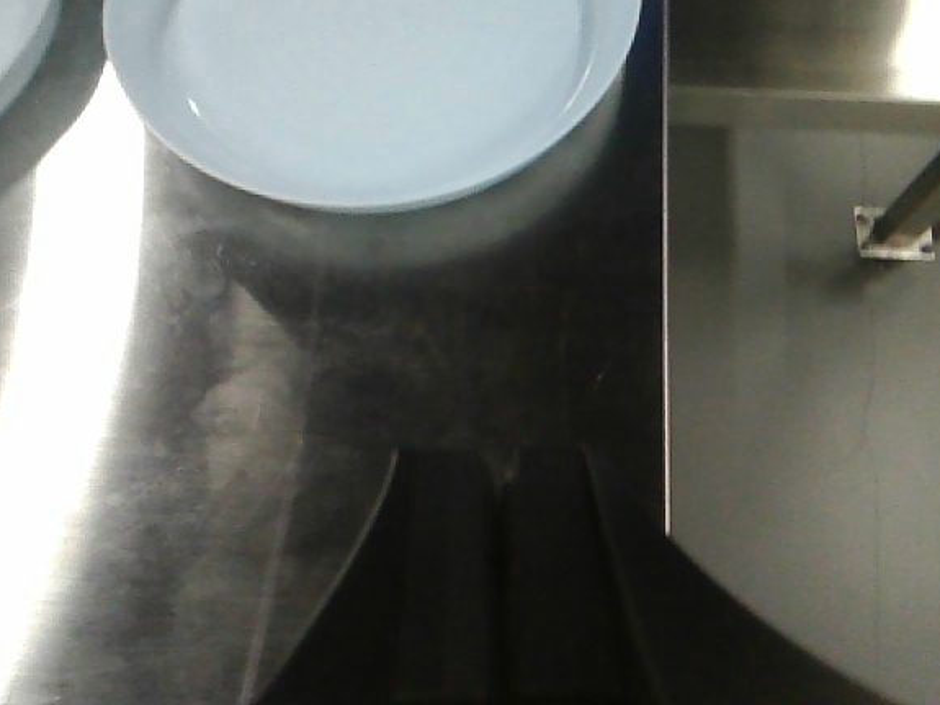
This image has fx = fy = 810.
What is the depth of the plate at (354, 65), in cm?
27.6
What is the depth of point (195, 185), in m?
0.281
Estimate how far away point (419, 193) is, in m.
0.260
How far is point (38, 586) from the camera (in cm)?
22.3
